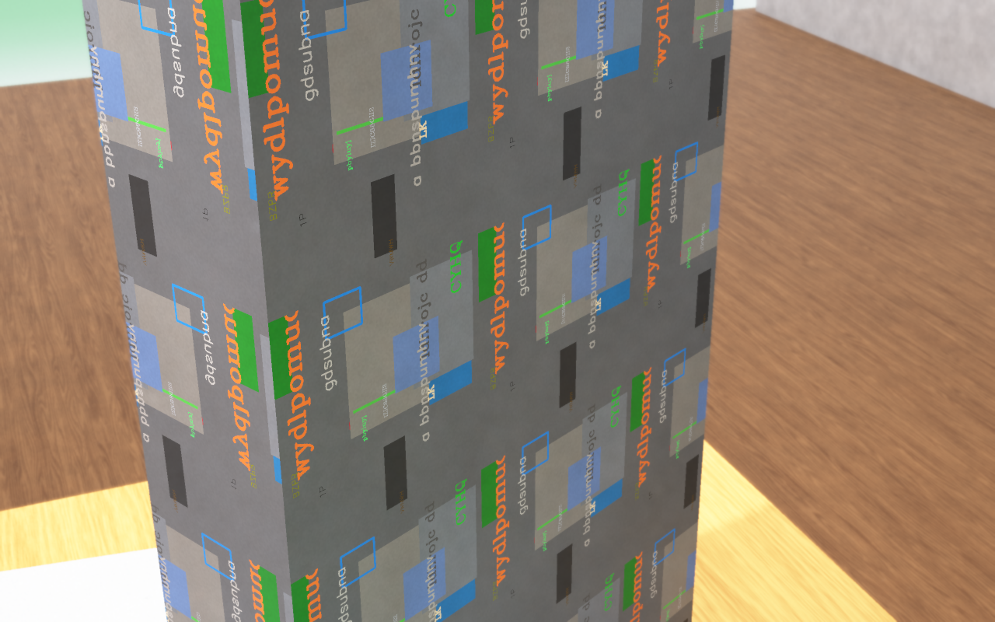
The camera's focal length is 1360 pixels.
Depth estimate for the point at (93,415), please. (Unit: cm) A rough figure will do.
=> Estimated at 255 centimeters.
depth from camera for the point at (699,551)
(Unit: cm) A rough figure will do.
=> 57 centimeters from the camera.
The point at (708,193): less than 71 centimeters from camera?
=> yes
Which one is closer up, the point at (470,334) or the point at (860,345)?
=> The point at (470,334).
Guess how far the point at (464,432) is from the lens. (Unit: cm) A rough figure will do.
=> 37 centimeters, roughly.
